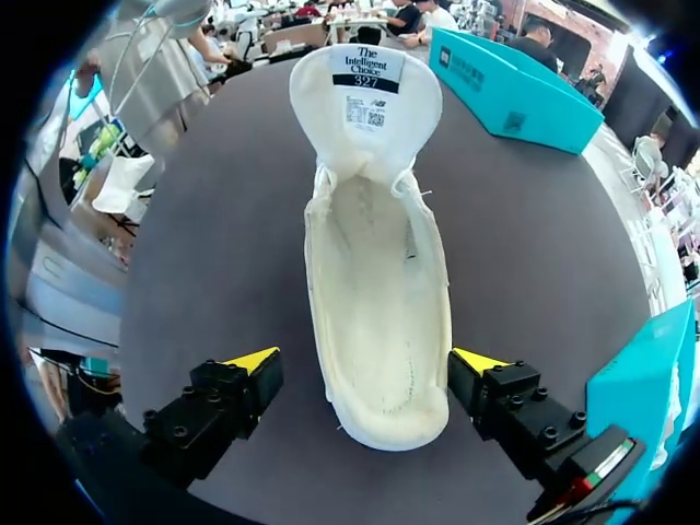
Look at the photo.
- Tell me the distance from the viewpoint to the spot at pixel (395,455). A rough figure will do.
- Around 15 centimetres.
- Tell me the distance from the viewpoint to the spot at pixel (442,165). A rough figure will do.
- Around 27 centimetres.
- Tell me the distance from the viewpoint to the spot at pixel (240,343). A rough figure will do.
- Around 19 centimetres.
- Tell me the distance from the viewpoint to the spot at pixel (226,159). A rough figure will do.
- Around 30 centimetres.
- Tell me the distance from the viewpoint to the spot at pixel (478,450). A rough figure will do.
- Around 15 centimetres.
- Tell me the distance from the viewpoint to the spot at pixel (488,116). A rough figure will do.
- Around 30 centimetres.
